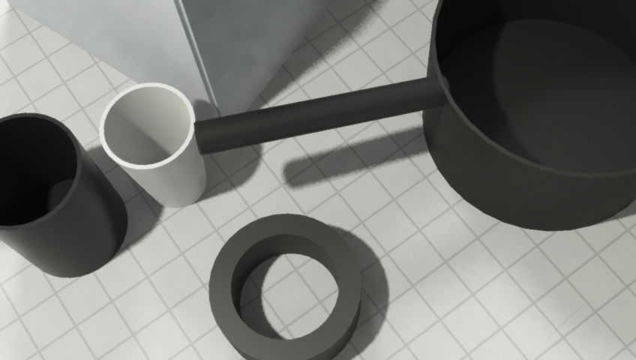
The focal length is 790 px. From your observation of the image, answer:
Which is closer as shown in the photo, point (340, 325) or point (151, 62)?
point (340, 325)

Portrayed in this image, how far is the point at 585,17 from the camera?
0.660 meters

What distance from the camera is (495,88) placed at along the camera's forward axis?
65.5cm

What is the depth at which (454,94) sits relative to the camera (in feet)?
2.147

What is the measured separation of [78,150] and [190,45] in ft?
0.335

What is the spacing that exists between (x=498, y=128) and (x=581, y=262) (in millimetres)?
124

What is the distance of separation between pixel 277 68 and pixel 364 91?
0.165m

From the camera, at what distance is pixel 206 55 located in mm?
547

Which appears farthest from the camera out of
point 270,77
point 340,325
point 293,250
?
point 270,77

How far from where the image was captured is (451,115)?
53.8cm

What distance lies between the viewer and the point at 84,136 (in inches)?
25.95

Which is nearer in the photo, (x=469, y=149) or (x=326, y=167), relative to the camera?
(x=469, y=149)

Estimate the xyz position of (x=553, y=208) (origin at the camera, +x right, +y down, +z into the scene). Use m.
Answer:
(0.167, 0.020, 0.561)

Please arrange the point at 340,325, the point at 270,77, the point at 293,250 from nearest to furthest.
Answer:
the point at 340,325 → the point at 293,250 → the point at 270,77

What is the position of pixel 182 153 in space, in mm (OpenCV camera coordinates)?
(-92, -18, 538)

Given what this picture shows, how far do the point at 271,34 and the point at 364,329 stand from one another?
0.240 meters

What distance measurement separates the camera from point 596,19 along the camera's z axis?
2.150 ft

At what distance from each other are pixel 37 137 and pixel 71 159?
40 mm

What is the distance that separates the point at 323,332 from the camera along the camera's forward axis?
540mm

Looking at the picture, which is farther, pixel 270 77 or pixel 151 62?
pixel 270 77

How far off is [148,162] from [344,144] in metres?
0.158

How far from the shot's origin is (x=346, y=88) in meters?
0.666

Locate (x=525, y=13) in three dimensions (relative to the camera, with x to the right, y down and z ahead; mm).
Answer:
(176, -141, 671)
